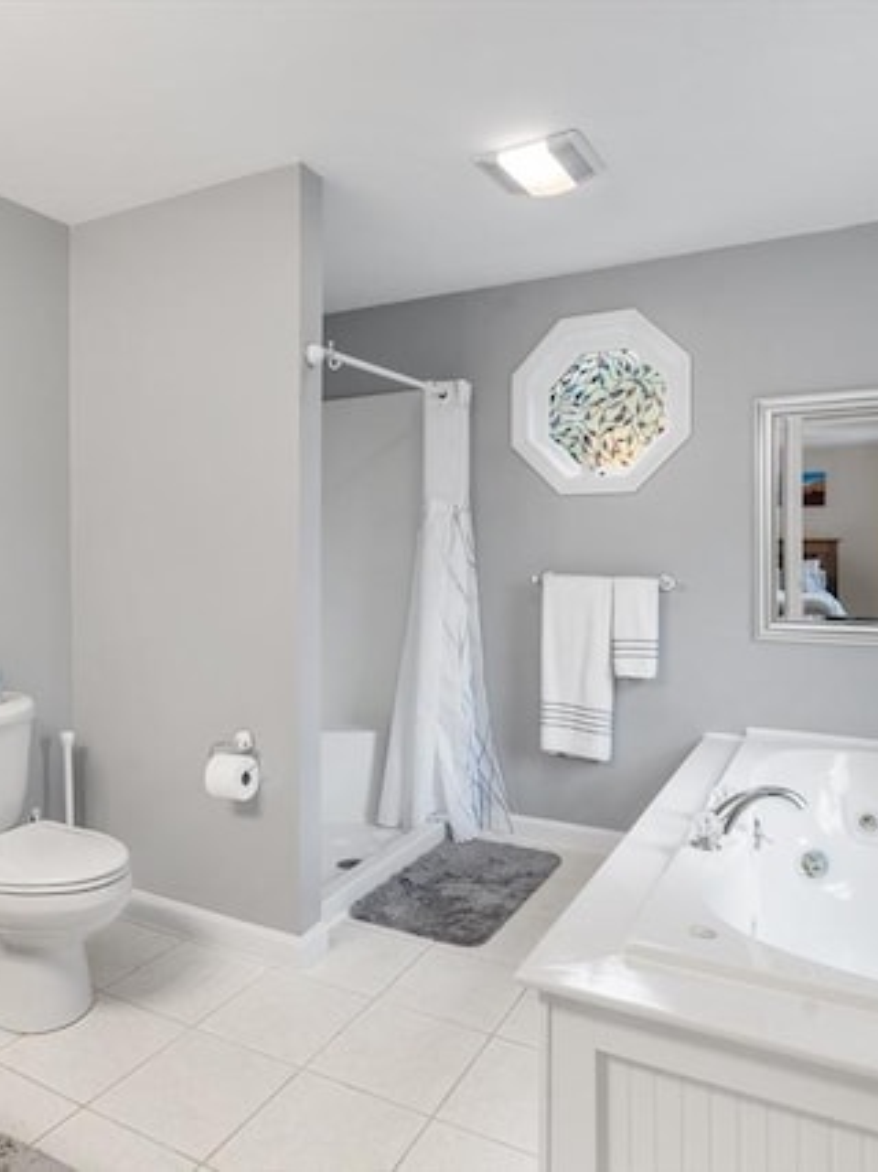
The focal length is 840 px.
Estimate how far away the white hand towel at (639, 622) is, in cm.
299.6
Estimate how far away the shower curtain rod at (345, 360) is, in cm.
235.4
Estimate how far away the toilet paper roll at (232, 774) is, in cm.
235.4
